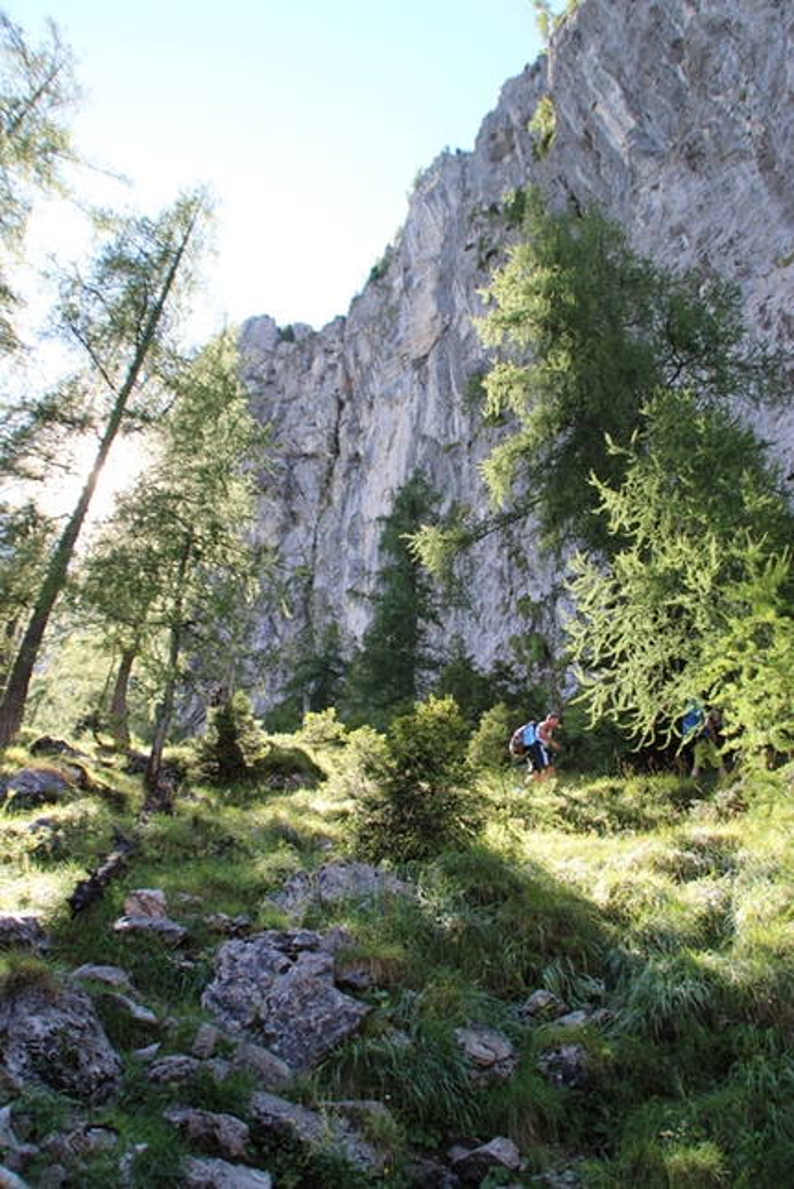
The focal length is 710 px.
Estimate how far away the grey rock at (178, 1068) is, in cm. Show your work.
Edge pixels: (146, 1074), (203, 1065)
Actual span ≈ 33.2 cm
Apparent span = √((203 - 146)² + (1074 - 1065)²) = 58 px
Distance from the camera = focal length × actual span / apparent span = 710 × 33.2 / 58 = 406.4 cm
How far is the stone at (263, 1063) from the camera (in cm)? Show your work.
Edge pixels: (235, 1047), (291, 1087)
Actual span ≈ 42.4 cm
Apparent span = √((291 - 235)² + (1087 - 1047)²) = 69 px
Distance from the camera = focal length × actual span / apparent span = 710 × 42.4 / 69 = 436.3 cm
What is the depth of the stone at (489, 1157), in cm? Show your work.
Edge pixels: (451, 1169), (520, 1152)
Actual span ≈ 39.8 cm
Apparent span = √((520 - 451)² + (1169 - 1152)²) = 71 px
Distance from the camera = focal length × actual span / apparent span = 710 × 39.8 / 71 = 398.0 cm
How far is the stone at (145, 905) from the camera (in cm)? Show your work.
Edge pixels: (123, 903), (167, 903)
Actual span ≈ 38.0 cm
Apparent span = 167 - 123 = 44 px
Distance from the camera = focal length × actual span / apparent span = 710 × 38.0 / 44 = 613.2 cm
